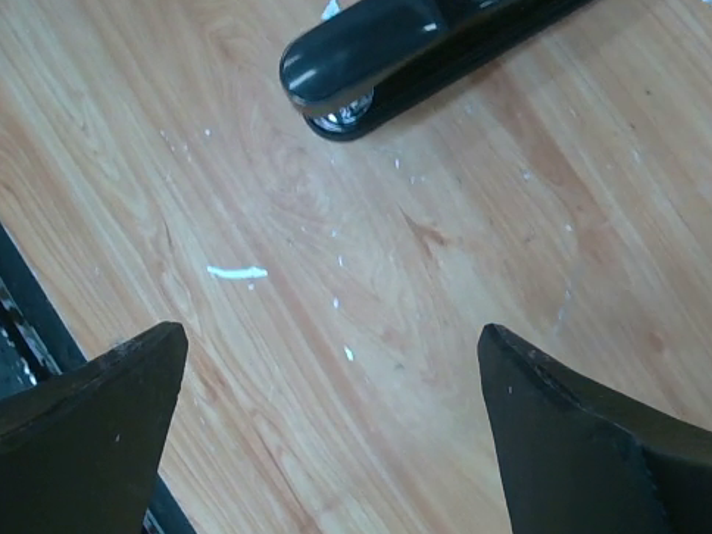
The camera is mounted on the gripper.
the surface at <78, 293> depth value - 32.4 cm.
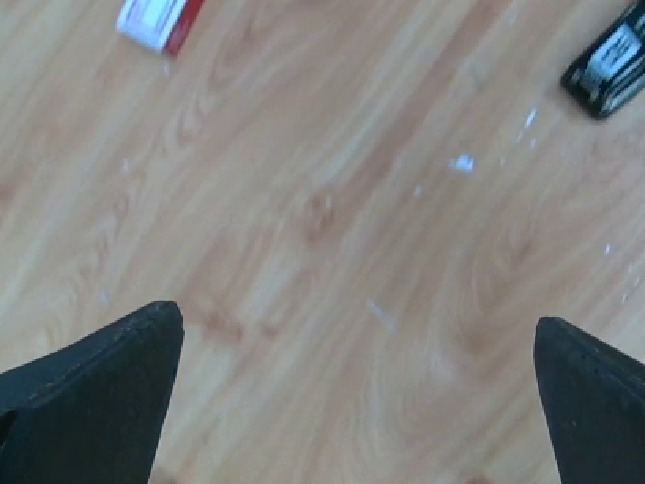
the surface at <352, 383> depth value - 34.4 cm.
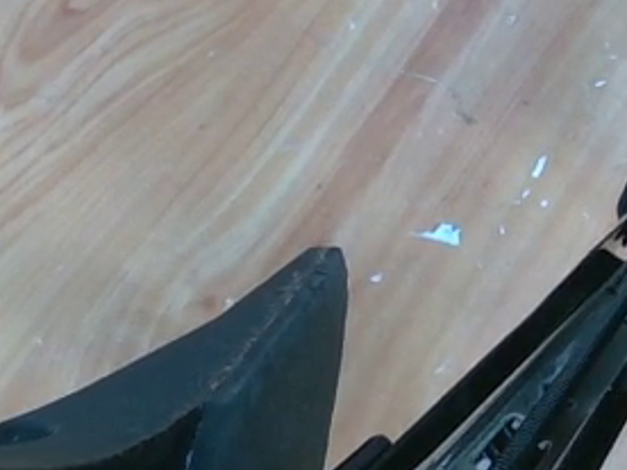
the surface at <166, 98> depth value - 31.7 cm.
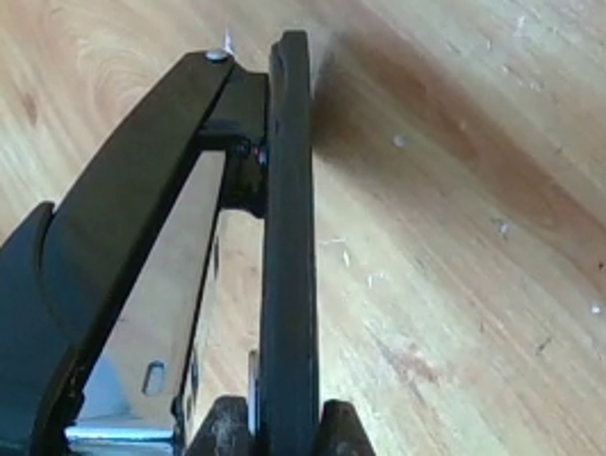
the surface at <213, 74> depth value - 23.0 cm.
